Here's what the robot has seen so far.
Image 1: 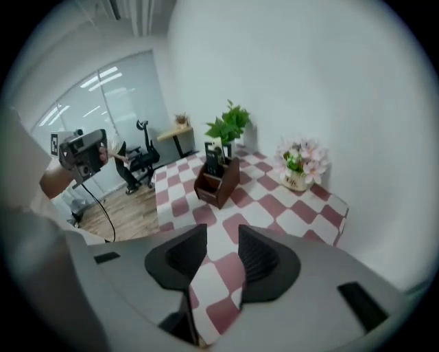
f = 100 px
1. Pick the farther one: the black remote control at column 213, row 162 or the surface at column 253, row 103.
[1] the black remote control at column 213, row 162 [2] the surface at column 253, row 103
2
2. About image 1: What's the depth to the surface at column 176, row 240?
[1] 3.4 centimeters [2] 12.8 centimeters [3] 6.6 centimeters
3
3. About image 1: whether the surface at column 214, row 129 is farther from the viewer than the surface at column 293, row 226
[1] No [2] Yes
2
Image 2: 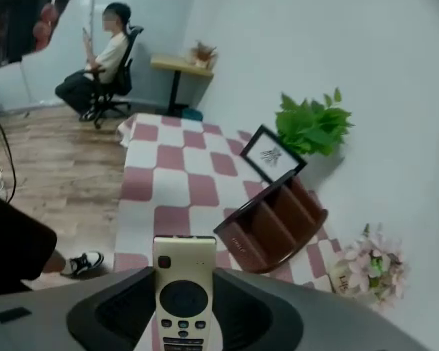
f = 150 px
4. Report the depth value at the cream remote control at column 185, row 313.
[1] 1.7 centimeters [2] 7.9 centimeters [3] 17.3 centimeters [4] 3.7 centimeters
2
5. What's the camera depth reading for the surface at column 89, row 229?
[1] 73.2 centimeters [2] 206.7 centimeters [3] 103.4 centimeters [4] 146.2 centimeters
1
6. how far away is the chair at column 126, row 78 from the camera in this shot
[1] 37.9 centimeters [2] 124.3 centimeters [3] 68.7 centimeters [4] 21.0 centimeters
2
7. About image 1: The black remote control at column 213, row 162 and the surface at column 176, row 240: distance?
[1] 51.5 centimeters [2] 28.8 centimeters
2
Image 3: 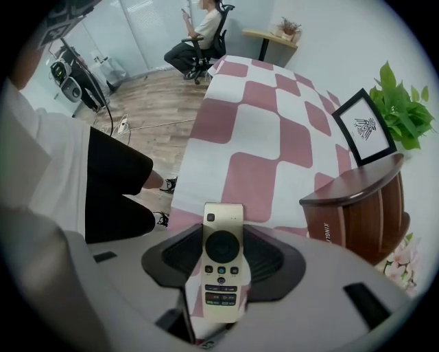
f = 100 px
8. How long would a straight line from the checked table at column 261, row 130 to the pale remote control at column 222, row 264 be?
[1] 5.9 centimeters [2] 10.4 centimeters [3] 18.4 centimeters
3
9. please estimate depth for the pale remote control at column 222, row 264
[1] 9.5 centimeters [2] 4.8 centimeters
1
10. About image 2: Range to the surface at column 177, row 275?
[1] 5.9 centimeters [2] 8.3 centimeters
2
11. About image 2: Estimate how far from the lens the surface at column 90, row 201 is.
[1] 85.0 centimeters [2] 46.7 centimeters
1
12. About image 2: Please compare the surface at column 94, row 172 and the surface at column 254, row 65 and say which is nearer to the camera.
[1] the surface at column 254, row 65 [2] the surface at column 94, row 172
1
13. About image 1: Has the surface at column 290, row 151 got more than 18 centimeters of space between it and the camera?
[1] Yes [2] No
1
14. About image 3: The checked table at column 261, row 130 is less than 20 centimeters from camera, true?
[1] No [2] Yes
2
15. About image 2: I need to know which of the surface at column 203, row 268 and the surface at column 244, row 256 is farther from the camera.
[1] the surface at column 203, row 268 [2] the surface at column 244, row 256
2
